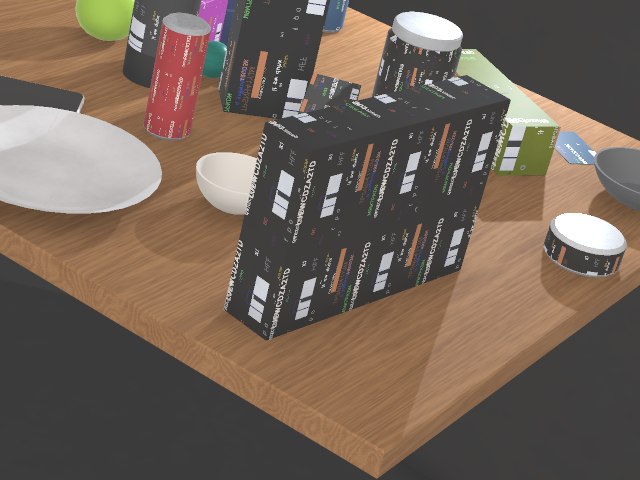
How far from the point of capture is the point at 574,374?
8.281 feet

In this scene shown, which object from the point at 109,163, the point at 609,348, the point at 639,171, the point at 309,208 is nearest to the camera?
the point at 309,208

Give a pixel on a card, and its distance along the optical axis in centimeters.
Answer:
(574,148), 209.8 centimeters

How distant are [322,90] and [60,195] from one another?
0.36 metres

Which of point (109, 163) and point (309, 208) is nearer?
point (309, 208)

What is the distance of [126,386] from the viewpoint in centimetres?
277.7

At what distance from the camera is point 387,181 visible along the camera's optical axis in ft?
5.17

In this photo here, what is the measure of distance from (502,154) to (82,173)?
1.664ft

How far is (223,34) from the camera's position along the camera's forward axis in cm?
213.2

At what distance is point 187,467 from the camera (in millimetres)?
2623

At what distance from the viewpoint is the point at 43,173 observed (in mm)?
1737

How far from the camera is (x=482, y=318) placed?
1.68m

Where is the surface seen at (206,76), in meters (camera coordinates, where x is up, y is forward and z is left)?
(0.196, 2.034, 0.136)

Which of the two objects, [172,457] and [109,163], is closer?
[109,163]

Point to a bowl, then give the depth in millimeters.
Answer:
(226, 180), 1795 millimeters

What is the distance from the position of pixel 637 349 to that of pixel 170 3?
3.022 ft

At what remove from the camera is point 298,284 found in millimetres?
1550

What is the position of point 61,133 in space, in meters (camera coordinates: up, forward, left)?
(0.114, 1.809, 0.276)

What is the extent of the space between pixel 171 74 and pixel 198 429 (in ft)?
3.31
